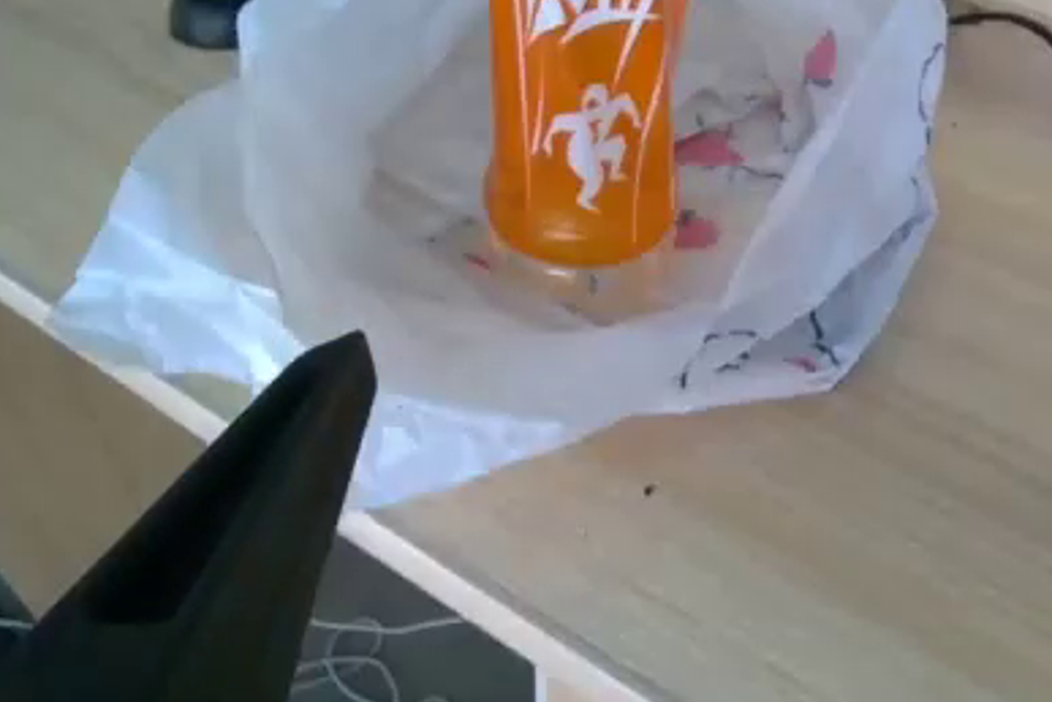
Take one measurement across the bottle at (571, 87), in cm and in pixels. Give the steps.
True size ≈ 5.5 cm
Endpoints: (493, 87), (672, 87)
Size in the image = 672 - 493 = 179 px
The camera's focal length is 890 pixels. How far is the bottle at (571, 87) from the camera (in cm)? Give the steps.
Distance from the camera = focal length · true size / size in the image = 890 · 5.5 / 179 = 27.3 cm
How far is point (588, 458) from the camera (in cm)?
28.9
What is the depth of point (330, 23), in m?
0.342
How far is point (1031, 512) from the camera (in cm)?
29.7
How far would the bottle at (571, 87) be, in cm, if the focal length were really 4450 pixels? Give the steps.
Distance from the camera = focal length · true size / size in the image = 4450 · 5.5 / 179 = 136.7 cm
